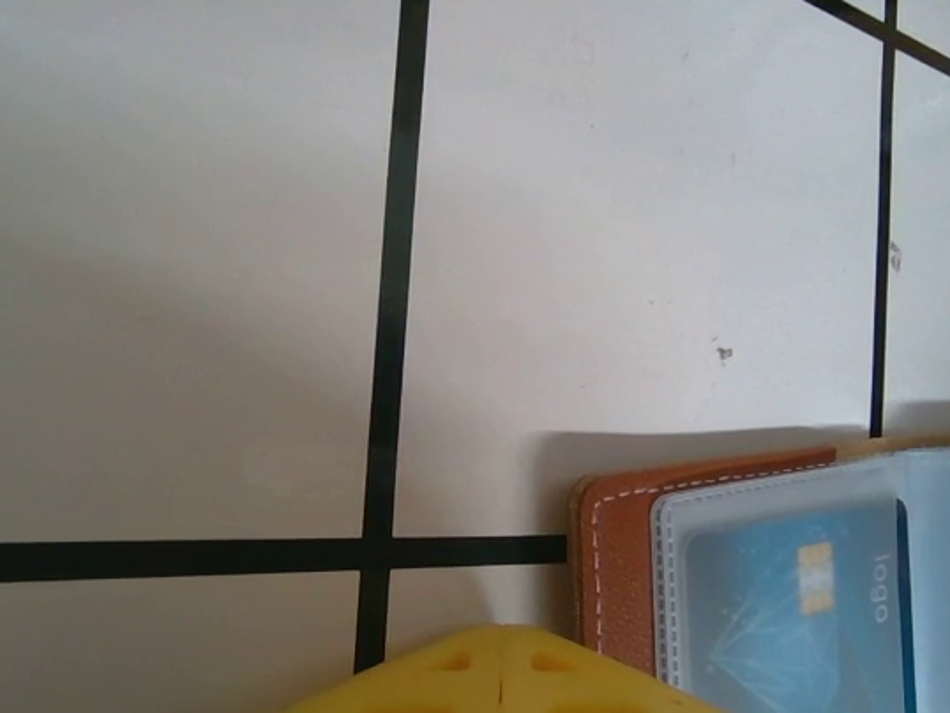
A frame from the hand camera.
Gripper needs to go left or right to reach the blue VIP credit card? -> right
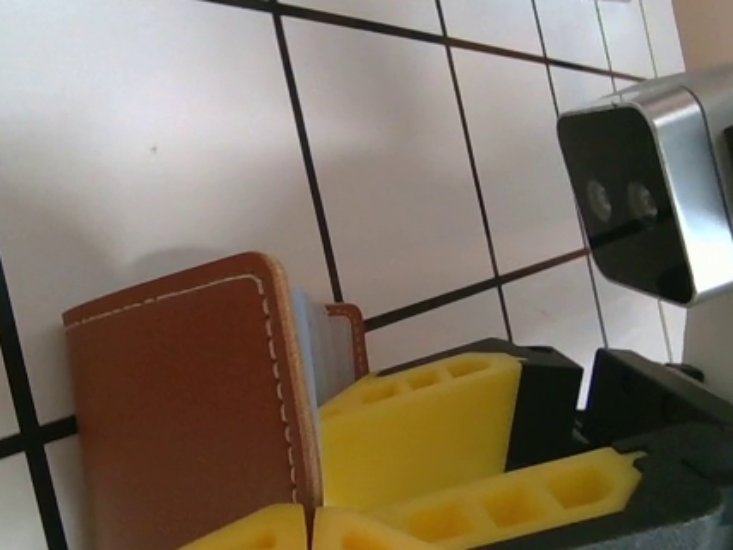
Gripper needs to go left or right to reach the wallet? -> left
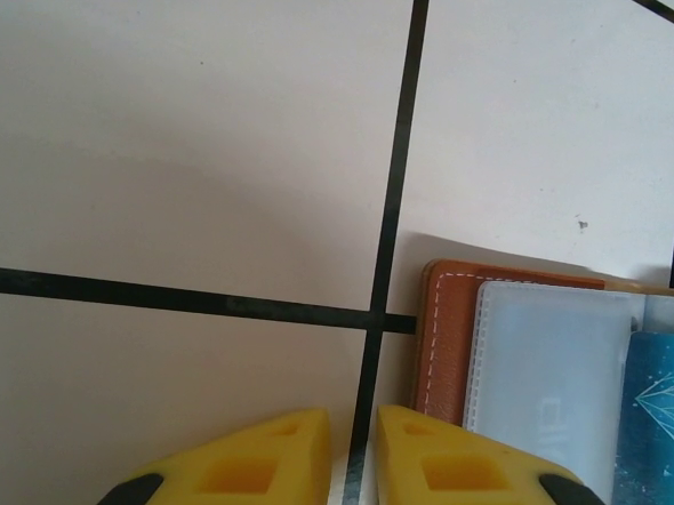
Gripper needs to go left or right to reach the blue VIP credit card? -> right
